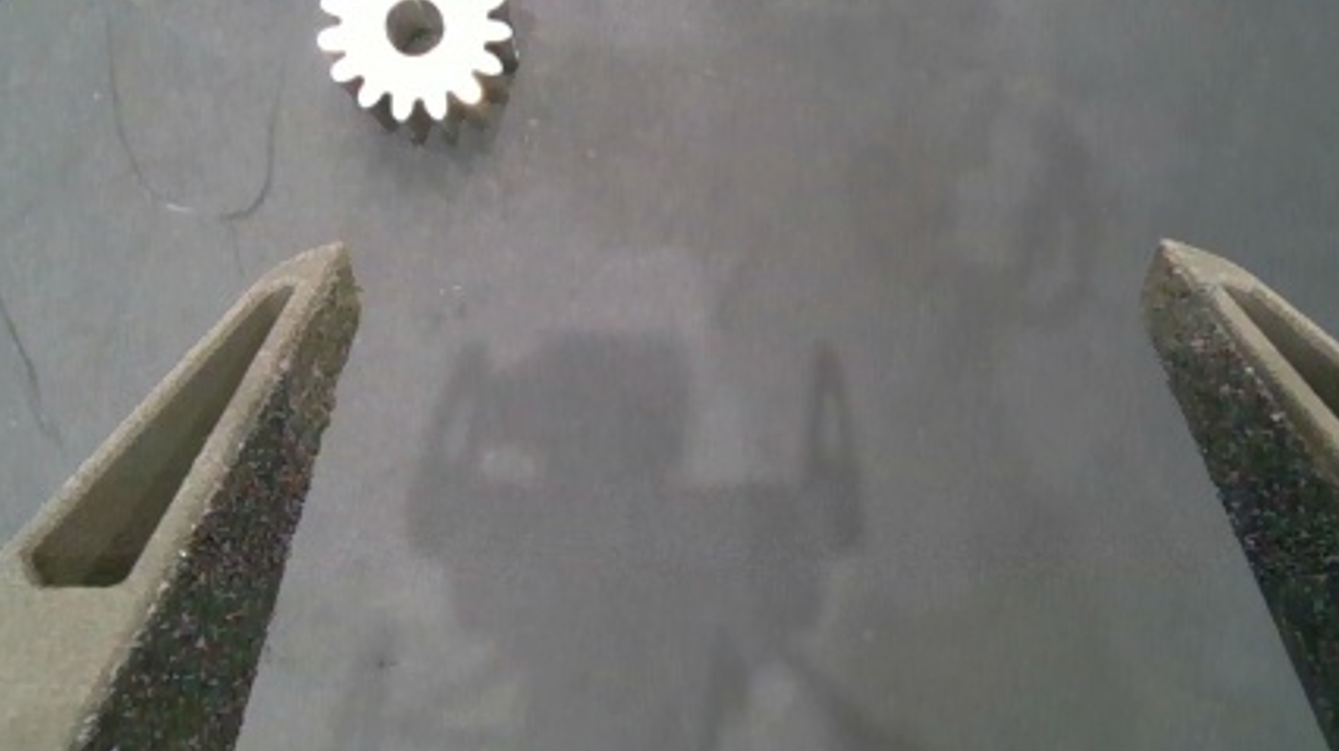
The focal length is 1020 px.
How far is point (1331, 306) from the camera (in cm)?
31.4
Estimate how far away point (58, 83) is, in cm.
29.1
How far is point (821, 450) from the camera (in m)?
0.30
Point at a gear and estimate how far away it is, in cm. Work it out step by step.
Pixel: (413, 39)
Opposite edges: (331, 26), (510, 26)
Size in pixels = 510 - 331 = 179 px
Physical size ~ 4.7 cm
Depth = focal length * physical size / size in pixels = 1020 * 4.7 / 179 = 26.8 cm
